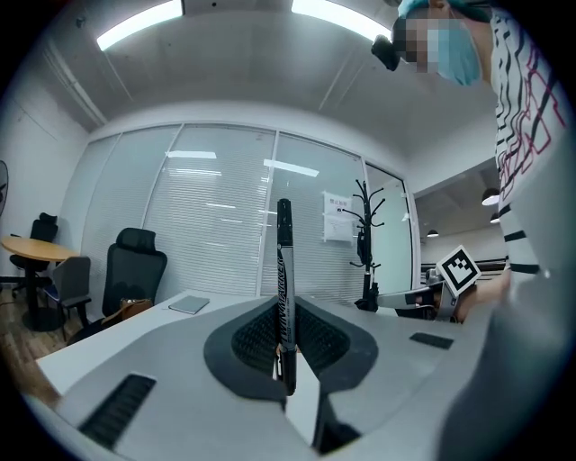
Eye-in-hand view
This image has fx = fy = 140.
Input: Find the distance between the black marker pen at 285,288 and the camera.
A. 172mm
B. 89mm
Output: B
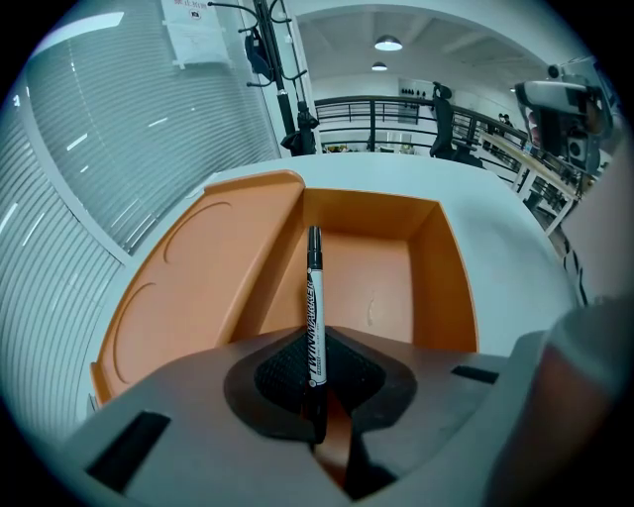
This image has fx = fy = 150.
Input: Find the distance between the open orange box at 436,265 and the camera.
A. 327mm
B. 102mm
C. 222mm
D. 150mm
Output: B
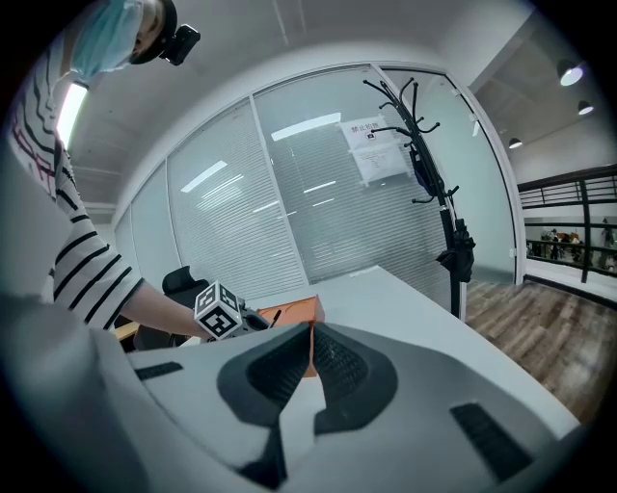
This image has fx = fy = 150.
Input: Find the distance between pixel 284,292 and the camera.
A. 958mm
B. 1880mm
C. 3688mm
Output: A
